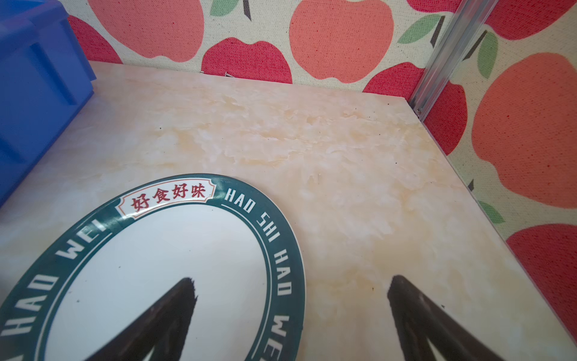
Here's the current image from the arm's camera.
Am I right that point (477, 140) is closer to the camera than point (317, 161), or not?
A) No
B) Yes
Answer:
A
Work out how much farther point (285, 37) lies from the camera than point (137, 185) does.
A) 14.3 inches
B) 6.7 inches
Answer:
B
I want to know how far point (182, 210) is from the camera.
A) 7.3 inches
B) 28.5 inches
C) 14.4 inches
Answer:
A
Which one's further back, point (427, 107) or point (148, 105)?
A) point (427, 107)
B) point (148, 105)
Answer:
A
